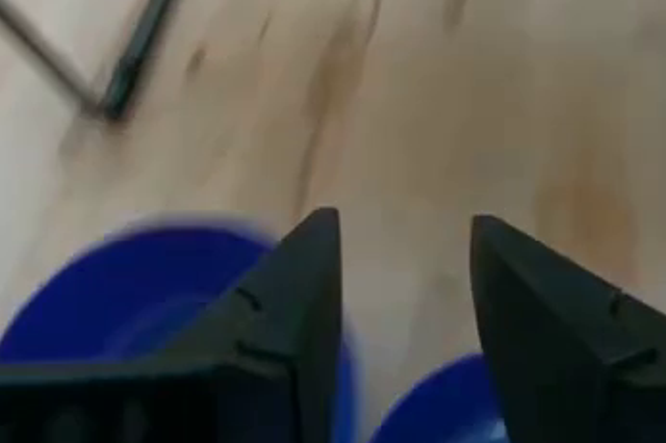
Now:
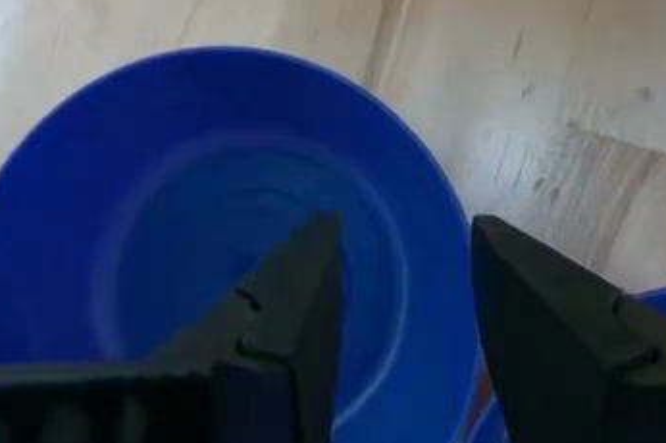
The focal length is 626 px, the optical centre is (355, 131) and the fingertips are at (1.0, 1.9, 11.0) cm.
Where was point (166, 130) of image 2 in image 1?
[137, 294]
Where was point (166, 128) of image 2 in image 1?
[137, 292]
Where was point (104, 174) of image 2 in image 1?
[89, 327]
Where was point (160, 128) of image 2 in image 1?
[133, 292]
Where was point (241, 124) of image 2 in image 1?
[192, 288]
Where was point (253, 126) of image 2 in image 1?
[200, 289]
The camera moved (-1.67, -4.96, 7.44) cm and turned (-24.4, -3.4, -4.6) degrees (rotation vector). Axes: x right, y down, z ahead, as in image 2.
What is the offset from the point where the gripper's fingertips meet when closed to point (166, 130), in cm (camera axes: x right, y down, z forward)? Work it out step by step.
Same point in image 1: (137, 294)
Lens distortion: small
Corrected for the turn = (137, 294) rotated by (24.4, 3.4, 4.6) degrees = (179, 6)
Parallax in y = 6 - 130 = -124 px
Pixels from centre = 6 - 131 = -125 px
Depth = (focal length × move down - pixels from centre × move ahead) / parallax = (626 × (-4.96) - (-125) × 7.44) / (-124) = (-3104.96 - (-930)) / (-124) = -2174.96 / (-124) = 17.5 cm
Right of the camera = (x - centre x) × depth / focal length = (166 - 355) × 17.5 / 626 = -5.3 cm
Down from the camera = (y - centre y) × depth / focal length = (130 - 131) × 17.5 / 626 = 0.0 cm
Offset = (right, down, depth) - fingertips = (-5.3, 0.0, 17.5) - (1.0, 1.9, 11.0) = (-6.3, -1.9, 6.5) cm
Between the fingers? no
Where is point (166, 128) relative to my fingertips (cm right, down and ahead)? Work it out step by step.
Same point in image 1: (137, 292)
Lens distortion: small
Corrected for the turn = (137, 292) rotated by (24.4, 3.4, 4.6) degrees = (179, 5)
Parallax in y = 5 - 128 = -123 px
Pixels from centre = 5 - 131 = -126 px
Depth = (focal length × move down - pixels from centre × move ahead) / parallax = (626 × (-4.96) - (-126) × 7.44) / (-123) = (-3104.96 - (-937.44)) / (-123) = -2167.52 / (-123) = 17.6 cm
Right of the camera = (x - centre x) × depth / focal length = (166 - 355) × 17.6 / 626 = -5.3 cm
Down from the camera = (y - centre y) × depth / focal length = (128 - 131) × 17.6 / 626 = -0.1 cm
Offset = (right, down, depth) - fingertips = (-5.3, -0.1, 17.6) - (1.0, 1.9, 11.0) = (-6.3, -2.0, 6.6) cm
Between the fingers? no
